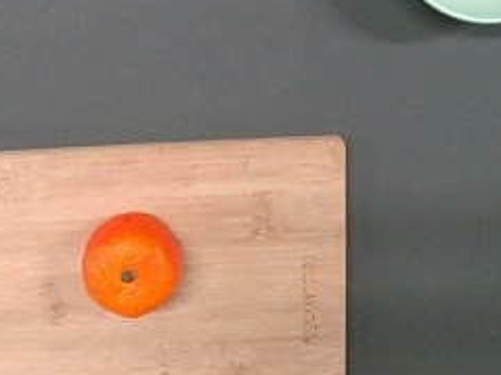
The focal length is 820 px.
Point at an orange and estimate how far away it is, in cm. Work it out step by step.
Pixel: (135, 258)
Endpoints: (94, 300), (167, 227)
Size in the image = √((167 - 94)² + (300 - 227)²) = 103 px
Real size ≈ 6.9 cm
Depth = focal length × real size / size in the image = 820 × 6.9 / 103 = 54.9 cm
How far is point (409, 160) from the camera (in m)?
0.58
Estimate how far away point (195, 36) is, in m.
0.56
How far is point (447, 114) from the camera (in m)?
0.57
